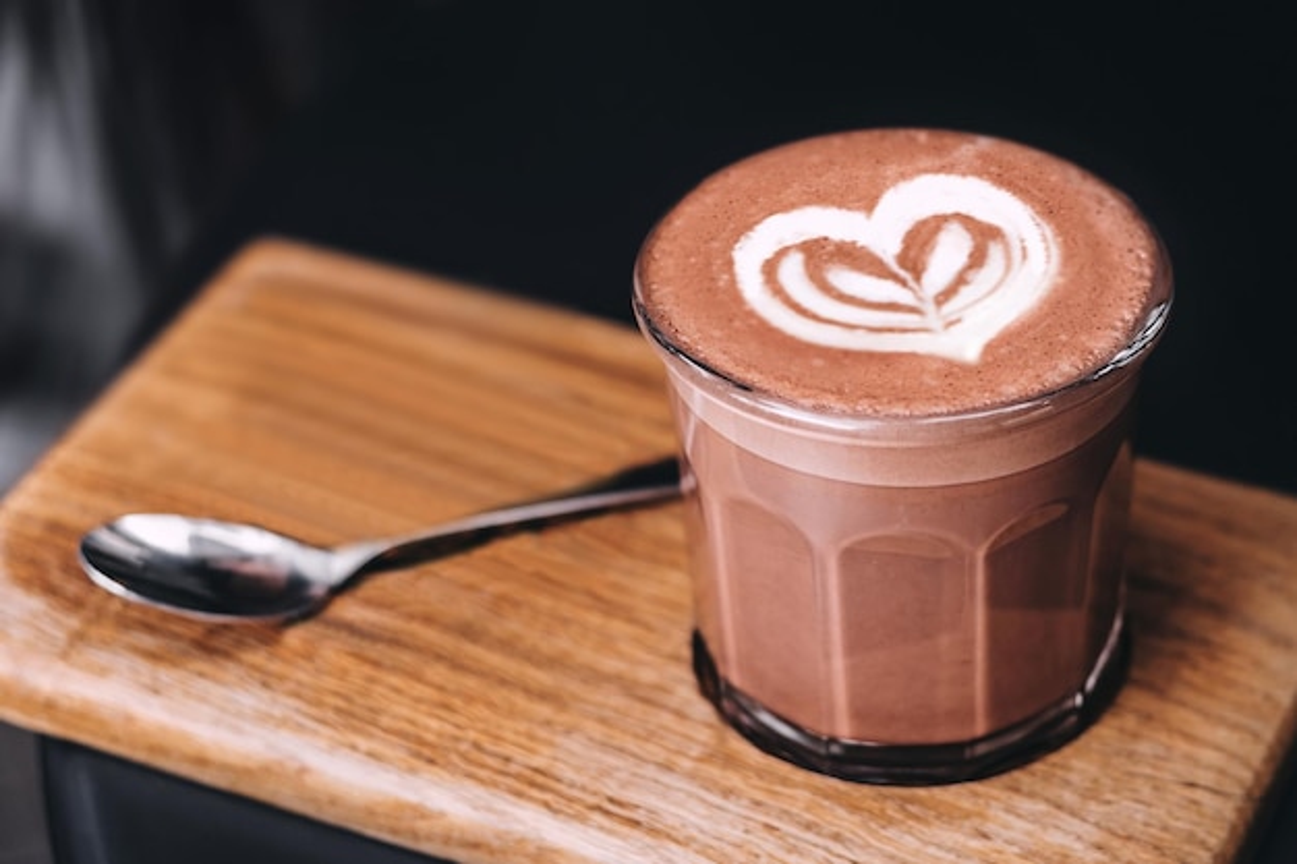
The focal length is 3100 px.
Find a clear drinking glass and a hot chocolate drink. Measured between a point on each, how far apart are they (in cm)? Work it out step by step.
Clear drinking glass: at (908, 568), depth ≈ 49.2 cm
Hot chocolate drink: at (904, 442), depth ≈ 46.8 cm
Gap in the image plane ≈ 2.0 cm
Depth gap = 49.2 - 46.8 = 2.4 cm
Total distance = √(gap in the image plane² + depth gap²) = √(2.0² + 2.4²) = 3.1 cm
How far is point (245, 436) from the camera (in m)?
0.60
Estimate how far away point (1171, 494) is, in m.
0.57
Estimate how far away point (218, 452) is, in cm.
59.5
